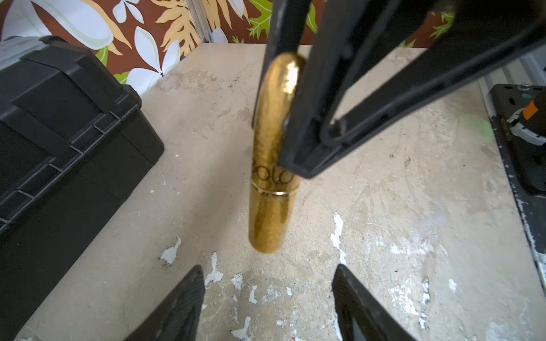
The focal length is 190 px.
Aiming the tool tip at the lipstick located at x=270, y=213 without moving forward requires 0.0 centimetres left and 4.0 centimetres up.
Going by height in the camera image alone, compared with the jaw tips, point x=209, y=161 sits higher.
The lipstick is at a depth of 7.4 centimetres.
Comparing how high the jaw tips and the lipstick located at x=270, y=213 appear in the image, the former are lower.
